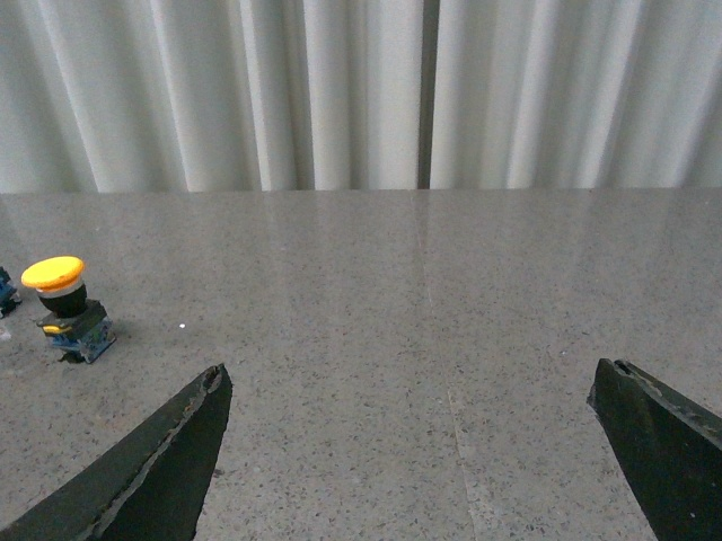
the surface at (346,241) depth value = 53.8 centimetres.
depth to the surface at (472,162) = 71.3 centimetres.
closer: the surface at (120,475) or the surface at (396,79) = The surface at (120,475).
